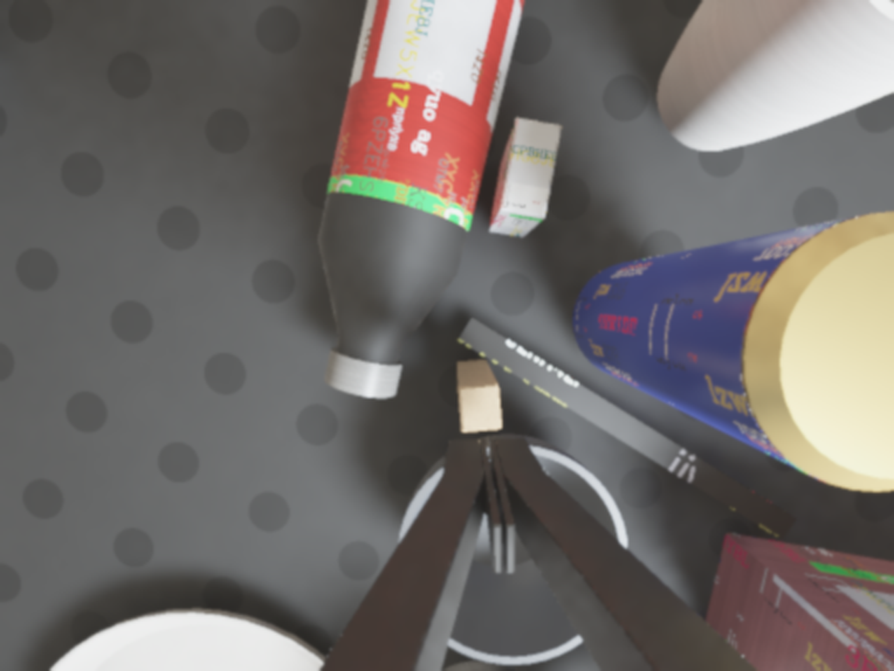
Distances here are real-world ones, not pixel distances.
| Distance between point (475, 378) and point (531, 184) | 7.3 cm |
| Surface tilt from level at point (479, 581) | 54° |
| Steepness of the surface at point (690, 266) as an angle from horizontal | 90° |
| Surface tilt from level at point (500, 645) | 88° |
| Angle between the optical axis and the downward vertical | 5° |
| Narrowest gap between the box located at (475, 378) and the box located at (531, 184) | 6.0 cm |
